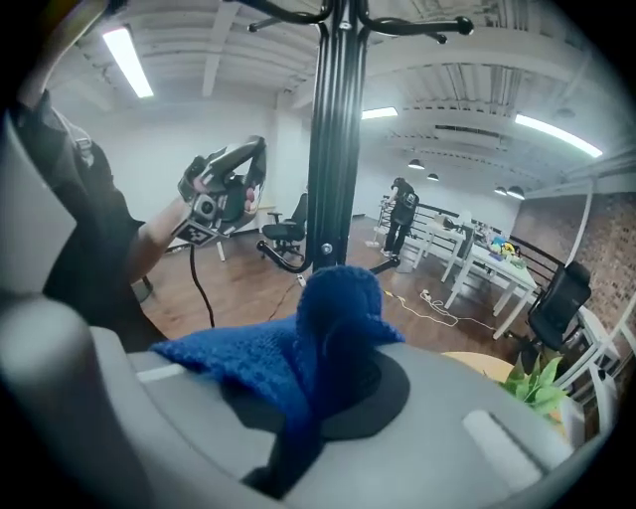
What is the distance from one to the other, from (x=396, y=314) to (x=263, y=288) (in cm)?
153.3

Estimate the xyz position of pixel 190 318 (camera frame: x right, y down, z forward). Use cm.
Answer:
(-133.3, 68.9, 116.2)

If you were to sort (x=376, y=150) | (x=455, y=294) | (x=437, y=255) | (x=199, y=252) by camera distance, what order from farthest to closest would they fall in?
(x=376, y=150)
(x=437, y=255)
(x=199, y=252)
(x=455, y=294)

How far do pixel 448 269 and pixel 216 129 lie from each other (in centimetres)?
452.6

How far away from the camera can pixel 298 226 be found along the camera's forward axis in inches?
86.73

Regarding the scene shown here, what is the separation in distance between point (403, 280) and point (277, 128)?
368.6 cm

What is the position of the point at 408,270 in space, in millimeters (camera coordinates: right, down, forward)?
(1450, 330, 2272)

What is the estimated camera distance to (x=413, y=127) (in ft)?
9.958

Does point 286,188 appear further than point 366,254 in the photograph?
Yes

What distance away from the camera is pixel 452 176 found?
438.0 cm

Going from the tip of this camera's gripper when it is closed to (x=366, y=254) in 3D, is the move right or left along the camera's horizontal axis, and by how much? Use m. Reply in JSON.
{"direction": "right", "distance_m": 0.835}

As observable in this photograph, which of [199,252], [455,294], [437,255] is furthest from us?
[437,255]

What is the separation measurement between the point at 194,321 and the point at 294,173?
3.332 meters

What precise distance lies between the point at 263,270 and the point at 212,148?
95.45 inches

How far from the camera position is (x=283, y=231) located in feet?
6.979

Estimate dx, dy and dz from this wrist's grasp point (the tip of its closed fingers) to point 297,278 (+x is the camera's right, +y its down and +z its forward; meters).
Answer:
(-0.298, 0.306, 1.791)

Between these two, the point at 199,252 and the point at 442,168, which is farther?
the point at 442,168

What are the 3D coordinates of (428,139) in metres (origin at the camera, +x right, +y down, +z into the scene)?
(3.437, -3.566, 3.521)

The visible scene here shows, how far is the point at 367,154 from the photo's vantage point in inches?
170.67

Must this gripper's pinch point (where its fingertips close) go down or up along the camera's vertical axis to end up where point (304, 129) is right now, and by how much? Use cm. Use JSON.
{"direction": "up", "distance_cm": 289.8}

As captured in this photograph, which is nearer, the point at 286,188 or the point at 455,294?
the point at 455,294

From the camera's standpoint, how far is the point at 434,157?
463.2cm

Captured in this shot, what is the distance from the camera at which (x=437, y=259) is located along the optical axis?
2.687 m

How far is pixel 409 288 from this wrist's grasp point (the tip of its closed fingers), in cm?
219.9

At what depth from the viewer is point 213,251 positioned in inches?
93.59

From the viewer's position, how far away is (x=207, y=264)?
2.000 meters

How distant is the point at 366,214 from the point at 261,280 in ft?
14.887
